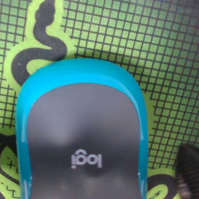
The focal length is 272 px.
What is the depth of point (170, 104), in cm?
13.3
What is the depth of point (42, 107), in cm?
10.0
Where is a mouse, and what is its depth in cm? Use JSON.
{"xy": [81, 139], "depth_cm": 9.8}
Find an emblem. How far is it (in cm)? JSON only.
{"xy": [45, 40], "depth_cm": 12.2}
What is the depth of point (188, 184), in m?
0.111
